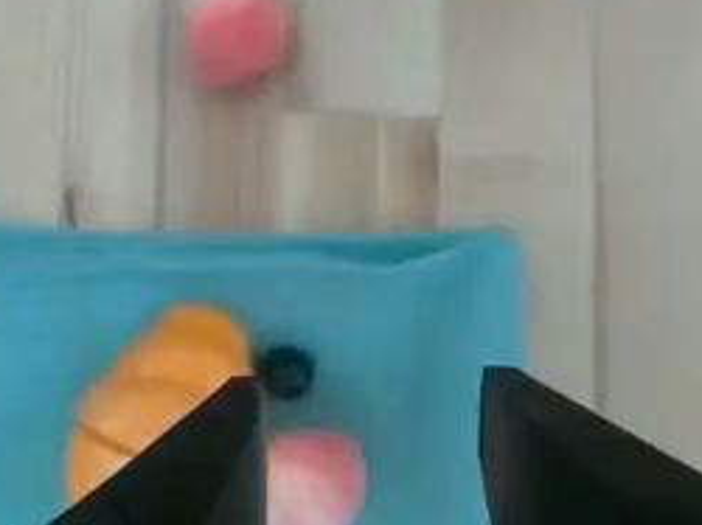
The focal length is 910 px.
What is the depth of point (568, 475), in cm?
7.9
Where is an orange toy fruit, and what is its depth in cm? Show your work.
Position in the image: (183, 357)
Endpoints: (68, 445), (233, 323)
Size in the image = sqrt((233 - 68)^2 + (445 - 323)^2) = 205 px
True size ≈ 4.9 cm
Depth = focal length * true size / size in the image = 910 * 4.9 / 205 = 21.8 cm
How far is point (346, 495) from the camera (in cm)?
21.5
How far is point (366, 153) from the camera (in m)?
0.256
